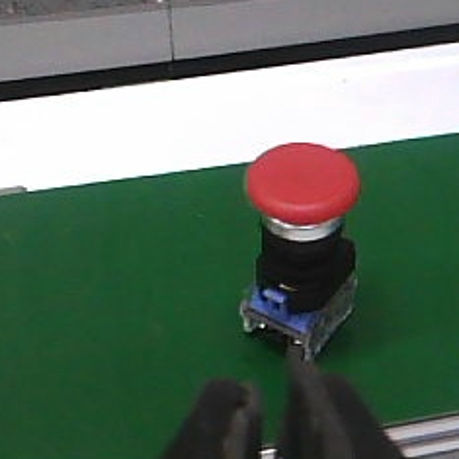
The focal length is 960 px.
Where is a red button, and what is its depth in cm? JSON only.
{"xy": [303, 184], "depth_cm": 31.1}
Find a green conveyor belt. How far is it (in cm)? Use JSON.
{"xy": [26, 342], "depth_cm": 36.2}
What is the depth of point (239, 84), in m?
0.596
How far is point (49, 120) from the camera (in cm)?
57.0
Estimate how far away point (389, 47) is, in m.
0.626
